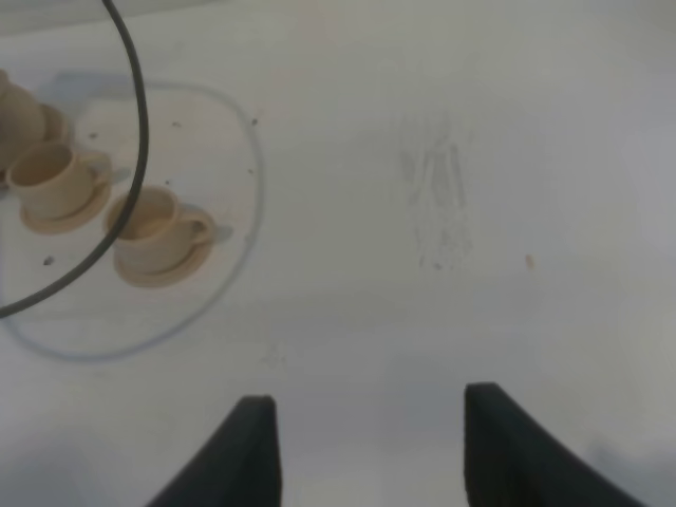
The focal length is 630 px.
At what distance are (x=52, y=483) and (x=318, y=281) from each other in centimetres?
20.0

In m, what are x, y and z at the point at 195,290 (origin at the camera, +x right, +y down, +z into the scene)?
(-0.098, 0.023, 0.445)

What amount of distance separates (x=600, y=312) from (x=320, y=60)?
34.8cm

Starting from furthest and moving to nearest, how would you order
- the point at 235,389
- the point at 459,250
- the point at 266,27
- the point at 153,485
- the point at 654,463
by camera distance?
the point at 266,27
the point at 459,250
the point at 235,389
the point at 153,485
the point at 654,463

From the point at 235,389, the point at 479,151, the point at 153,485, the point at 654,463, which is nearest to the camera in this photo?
the point at 654,463

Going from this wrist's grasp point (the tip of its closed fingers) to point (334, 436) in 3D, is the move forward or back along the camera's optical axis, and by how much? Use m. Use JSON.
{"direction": "forward", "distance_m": 0.245}

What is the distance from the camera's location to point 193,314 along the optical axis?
17.06 inches

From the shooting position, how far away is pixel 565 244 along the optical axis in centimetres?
42.6

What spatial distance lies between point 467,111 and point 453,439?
11.09 inches

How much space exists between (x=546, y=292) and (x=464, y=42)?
281 mm

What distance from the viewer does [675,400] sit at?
0.351 metres

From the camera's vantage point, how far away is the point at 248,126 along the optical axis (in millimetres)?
552

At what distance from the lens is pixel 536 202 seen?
0.453 meters

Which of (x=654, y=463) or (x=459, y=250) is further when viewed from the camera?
(x=459, y=250)

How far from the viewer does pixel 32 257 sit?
48.5cm

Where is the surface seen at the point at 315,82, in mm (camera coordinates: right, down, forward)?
(-19, -159, 578)

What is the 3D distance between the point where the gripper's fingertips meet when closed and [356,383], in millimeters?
268

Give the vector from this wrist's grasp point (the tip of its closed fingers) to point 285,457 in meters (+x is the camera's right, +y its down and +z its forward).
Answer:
(-0.033, 0.082, 0.241)

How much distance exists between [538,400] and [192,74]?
43.7cm

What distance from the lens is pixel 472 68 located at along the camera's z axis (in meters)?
0.558

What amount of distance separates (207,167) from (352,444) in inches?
10.64

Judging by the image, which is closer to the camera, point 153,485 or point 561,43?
point 153,485

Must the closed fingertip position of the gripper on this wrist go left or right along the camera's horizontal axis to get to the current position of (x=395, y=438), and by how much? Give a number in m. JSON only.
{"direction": "right", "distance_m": 0.029}

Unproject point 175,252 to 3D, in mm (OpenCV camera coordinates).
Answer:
(-111, -3, 441)

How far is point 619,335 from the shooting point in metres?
0.380

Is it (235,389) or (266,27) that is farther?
(266,27)

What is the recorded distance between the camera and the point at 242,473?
9.0 cm
